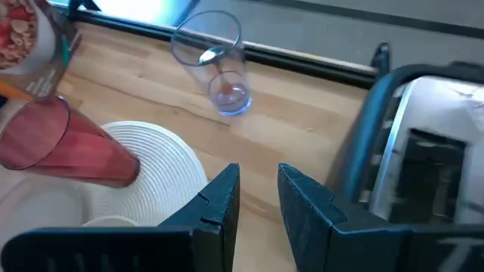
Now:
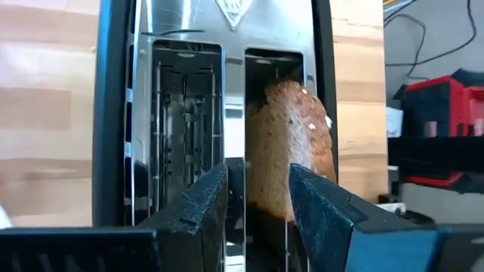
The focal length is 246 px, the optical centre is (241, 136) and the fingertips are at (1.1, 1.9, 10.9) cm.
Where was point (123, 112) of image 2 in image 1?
[365, 170]
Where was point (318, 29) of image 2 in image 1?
out of view
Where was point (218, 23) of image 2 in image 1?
[467, 127]
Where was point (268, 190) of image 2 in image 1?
out of view
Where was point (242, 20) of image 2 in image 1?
out of view
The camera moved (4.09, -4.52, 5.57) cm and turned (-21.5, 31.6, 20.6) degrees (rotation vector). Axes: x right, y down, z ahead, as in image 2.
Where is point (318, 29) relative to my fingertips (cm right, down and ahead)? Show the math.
Match in image 1: out of view, so can't triangulate
Depth by eye ~ 14.5 cm
Right of the camera = (x - centre x) * depth / focal length = (318 - 241) * 14.5 / 246 = 4.5 cm
Down from the camera = (y - centre y) * depth / focal length = (29 - 136) * 14.5 / 246 = -6.3 cm
Offset = (right, down, depth) - fingertips = (4.5, -6.3, 14.5) - (1.1, 1.9, 10.9) = (3.4, -8.2, 3.6) cm
Between the fingers? no
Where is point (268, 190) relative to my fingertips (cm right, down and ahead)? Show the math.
Match in image 1: out of view, so can't triangulate
Depth by eye ~ 14.5 cm
Right of the camera = (x - centre x) * depth / focal length = (268 - 241) * 14.5 / 246 = 1.6 cm
Down from the camera = (y - centre y) * depth / focal length = (190 - 136) * 14.5 / 246 = 3.2 cm
Offset = (right, down, depth) - fingertips = (1.6, 3.2, 14.5) - (1.1, 1.9, 10.9) = (0.5, 1.3, 3.6) cm
Between the fingers? no
